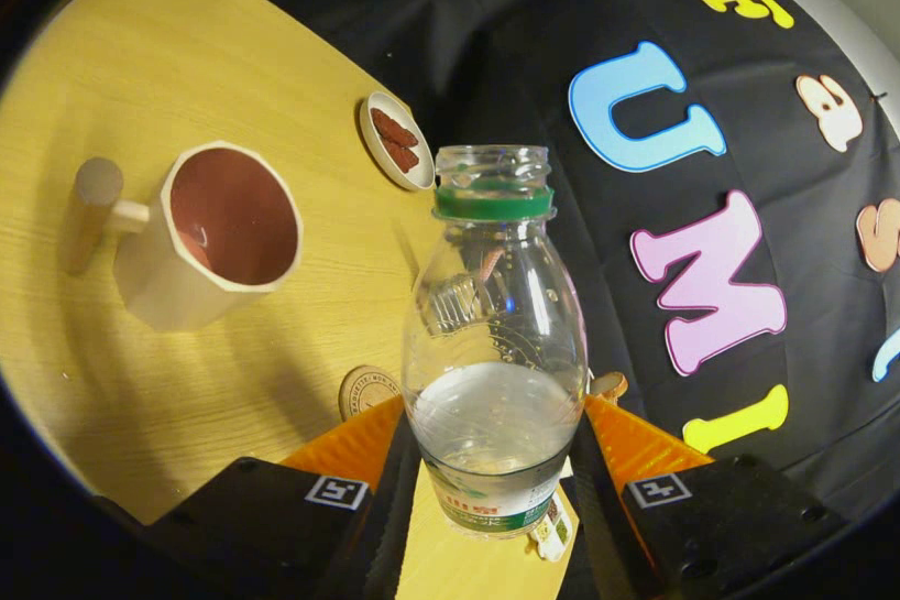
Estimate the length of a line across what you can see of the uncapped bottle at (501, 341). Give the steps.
Real span ≈ 5.2 cm
Edges: (405, 341), (585, 341)
Span in pixels = 585 − 405 = 180 px
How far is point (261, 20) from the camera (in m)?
0.35
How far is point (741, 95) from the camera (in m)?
0.62
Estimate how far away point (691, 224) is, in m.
0.64
